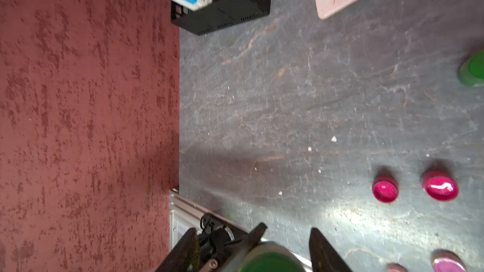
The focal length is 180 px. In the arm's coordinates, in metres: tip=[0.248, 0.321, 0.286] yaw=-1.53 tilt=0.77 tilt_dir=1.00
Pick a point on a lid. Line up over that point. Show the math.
Lid: at (384, 188)
Where the gripper would land: (257, 239)
Offset right in the image ~ 0.042 m
Offset up in the image ~ -0.028 m, ignoring height (the point only appears above the landing spot because of the viewpoint)
Image right, in the arm's axes = (cos(yaw), sin(yaw)) = (cos(-1.53), sin(-1.53)) = (0.041, -0.999)
Image up, in the arm's axes = (-sin(yaw), cos(yaw)) = (0.999, 0.041)
Move = offset right * image right + offset up * image up = 0.042 * (0.041, -0.999) + (-0.028) * (0.999, 0.041) = (-0.026, -0.043) m
Goal = tip + move = (0.248, 0.321) + (-0.026, -0.043) = (0.222, 0.278) m
Length of the move = sqrt((-0.026)**2 + (-0.043)**2) = 0.050 m
Already lined up (within 0.02 m)? 0.050 >= 0.02, so no
